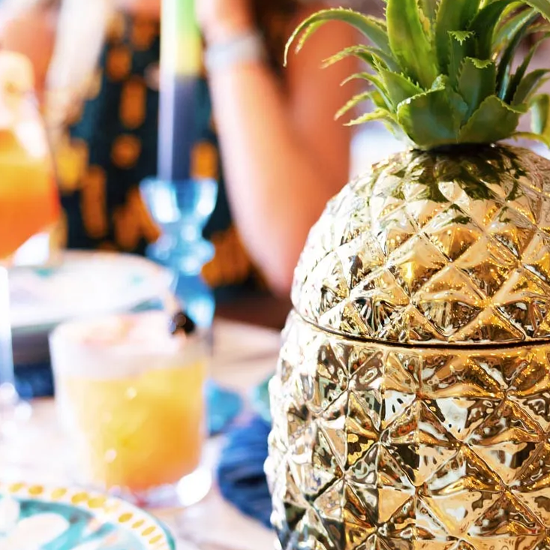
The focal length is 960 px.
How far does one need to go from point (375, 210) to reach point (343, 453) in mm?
117

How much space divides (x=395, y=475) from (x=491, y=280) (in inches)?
3.9

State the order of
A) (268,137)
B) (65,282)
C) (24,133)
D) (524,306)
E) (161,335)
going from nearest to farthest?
(524,306), (161,335), (24,133), (65,282), (268,137)

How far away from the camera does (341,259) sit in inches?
18.1

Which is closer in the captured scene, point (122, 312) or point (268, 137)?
point (122, 312)

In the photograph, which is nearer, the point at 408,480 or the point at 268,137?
the point at 408,480

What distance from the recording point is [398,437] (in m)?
0.43

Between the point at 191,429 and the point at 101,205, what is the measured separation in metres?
1.45

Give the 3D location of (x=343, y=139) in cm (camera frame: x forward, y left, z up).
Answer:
(218, -16, 31)

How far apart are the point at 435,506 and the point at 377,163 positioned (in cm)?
18

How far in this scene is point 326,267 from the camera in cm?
47

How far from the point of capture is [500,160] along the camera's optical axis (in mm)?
468

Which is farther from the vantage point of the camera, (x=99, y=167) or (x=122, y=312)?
(x=99, y=167)

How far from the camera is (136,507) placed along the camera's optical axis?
57 cm

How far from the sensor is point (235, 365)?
3.51 ft

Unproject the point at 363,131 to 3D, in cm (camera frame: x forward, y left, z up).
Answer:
(234, -22, 35)

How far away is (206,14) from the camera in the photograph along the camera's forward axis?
192cm

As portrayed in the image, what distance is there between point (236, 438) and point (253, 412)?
11 centimetres

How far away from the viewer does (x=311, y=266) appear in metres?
0.48

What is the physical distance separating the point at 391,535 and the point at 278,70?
5.95 ft

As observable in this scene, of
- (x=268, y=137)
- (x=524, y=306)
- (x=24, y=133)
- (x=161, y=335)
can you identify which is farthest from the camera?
(x=268, y=137)

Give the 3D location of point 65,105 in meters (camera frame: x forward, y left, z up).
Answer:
(2.13, 0.46, 0.37)

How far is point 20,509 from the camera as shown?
0.60 meters
